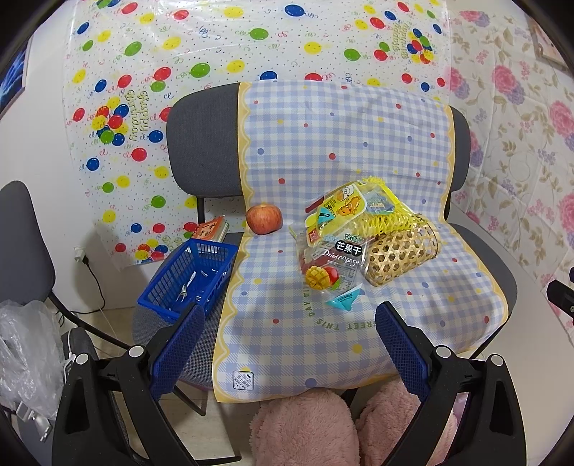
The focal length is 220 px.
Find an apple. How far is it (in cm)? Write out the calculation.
Location: (264, 217)
Edge pixels: (247, 222), (281, 215)
Span in the image = sqrt((281 - 247)^2 + (222 - 215)^2) = 35 px
Physical span ≈ 8.2 cm
Depth = focal length * physical span / span in the image = 220 * 8.2 / 35 = 51.5 cm
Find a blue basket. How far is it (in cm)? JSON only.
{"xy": [210, 259], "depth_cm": 40.7}
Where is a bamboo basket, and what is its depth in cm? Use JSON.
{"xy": [397, 251], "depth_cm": 31.9}
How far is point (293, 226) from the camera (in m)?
0.540
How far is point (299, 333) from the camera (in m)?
0.302
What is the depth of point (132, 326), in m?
0.298
